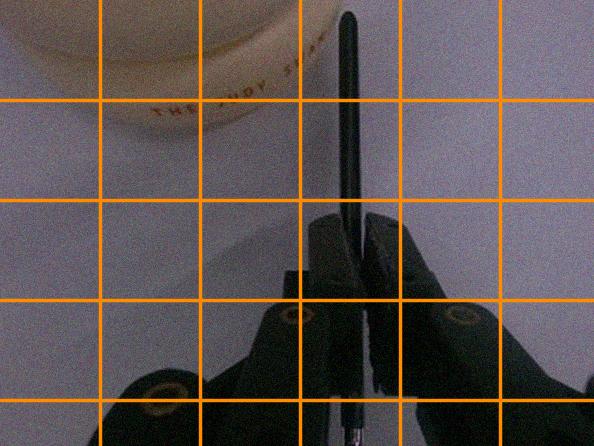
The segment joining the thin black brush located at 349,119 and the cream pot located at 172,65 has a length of 44 millimeters.
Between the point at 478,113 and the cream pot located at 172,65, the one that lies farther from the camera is the point at 478,113.
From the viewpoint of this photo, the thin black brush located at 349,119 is 97 millimeters away.
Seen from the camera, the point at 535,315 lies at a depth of 120 millimeters.
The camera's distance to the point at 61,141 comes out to 133 millimeters.
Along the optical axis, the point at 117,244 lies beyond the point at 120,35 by 43 millimeters.
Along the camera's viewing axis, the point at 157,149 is 133 millimeters out.
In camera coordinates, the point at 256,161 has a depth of 131 millimeters.
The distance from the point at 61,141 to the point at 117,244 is 39 millimeters.
